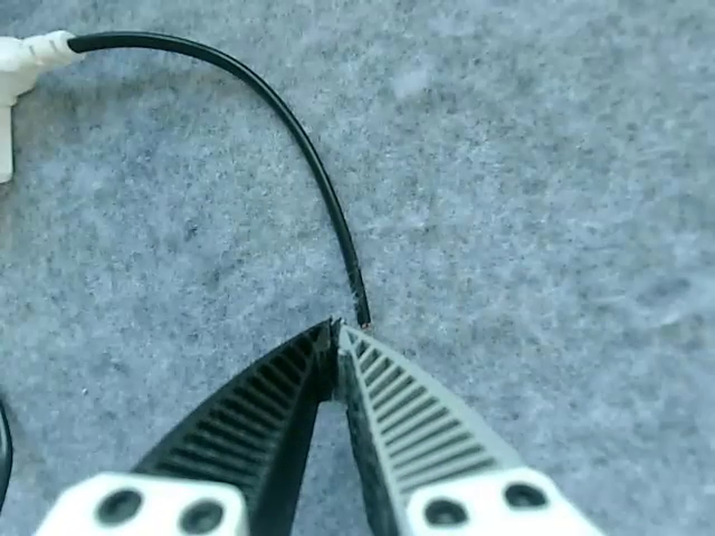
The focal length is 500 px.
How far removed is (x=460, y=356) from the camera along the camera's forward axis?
139mm

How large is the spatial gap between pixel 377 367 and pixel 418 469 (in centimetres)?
3.0

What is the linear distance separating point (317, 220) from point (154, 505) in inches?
3.62

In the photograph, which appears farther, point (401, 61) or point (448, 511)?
point (401, 61)

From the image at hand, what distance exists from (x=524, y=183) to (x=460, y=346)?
4.7 centimetres

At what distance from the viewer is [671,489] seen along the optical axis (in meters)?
0.126

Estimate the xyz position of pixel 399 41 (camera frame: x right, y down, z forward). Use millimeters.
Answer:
(12, -65, 145)

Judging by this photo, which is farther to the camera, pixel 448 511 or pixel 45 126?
pixel 45 126

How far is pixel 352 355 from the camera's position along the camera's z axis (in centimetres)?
11.7

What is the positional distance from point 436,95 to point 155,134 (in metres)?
0.089

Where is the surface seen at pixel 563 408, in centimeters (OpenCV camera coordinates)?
(5.4, 3.6, 13.2)

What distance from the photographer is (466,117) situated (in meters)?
0.140

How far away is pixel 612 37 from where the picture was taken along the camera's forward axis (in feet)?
0.429

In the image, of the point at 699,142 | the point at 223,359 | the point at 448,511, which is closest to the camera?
the point at 448,511

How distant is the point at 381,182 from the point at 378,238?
0.053 feet

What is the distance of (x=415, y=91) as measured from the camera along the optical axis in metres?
0.144

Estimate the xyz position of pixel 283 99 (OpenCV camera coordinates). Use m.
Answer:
(-0.022, -0.051, 0.153)

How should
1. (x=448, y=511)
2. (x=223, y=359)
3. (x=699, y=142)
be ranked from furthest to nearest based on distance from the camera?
(x=223, y=359)
(x=699, y=142)
(x=448, y=511)

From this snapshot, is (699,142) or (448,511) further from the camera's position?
(699,142)

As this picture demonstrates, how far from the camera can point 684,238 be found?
0.126 metres

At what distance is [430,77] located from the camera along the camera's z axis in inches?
5.61

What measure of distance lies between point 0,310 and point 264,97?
0.394 feet

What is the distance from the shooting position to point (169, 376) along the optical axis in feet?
0.527
